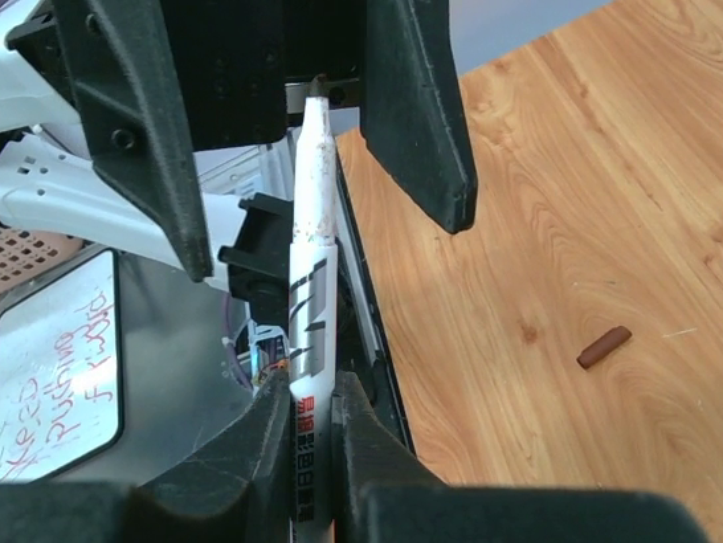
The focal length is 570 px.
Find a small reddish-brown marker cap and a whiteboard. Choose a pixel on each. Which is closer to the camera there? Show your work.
Small reddish-brown marker cap: at (616, 335), depth ≈ 41.8 cm
Whiteboard: at (50, 415), depth ≈ 63.8 cm
Depths: 41.8 < 63.8
Answer: small reddish-brown marker cap
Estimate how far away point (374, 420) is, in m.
0.108
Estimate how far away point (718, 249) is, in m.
0.425
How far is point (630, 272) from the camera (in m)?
0.446
